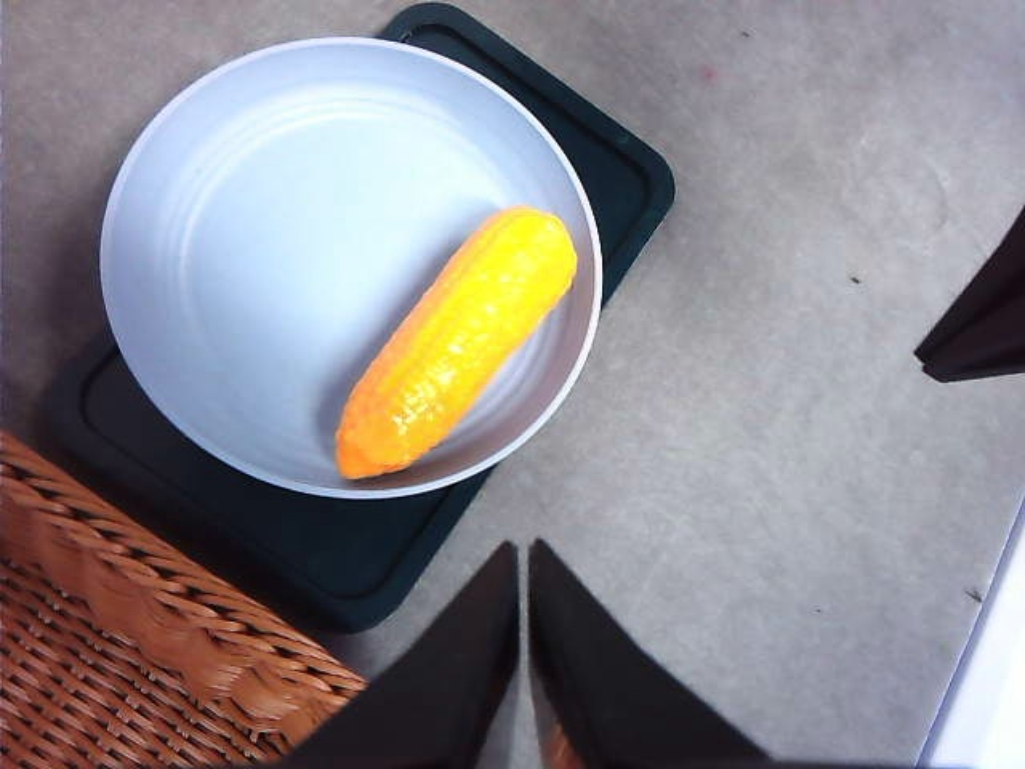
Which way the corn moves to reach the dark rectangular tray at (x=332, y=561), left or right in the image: left.
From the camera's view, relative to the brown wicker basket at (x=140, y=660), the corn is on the right.
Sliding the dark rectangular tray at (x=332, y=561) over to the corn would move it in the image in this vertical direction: up.
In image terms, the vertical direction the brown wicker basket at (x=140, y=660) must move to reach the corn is up.
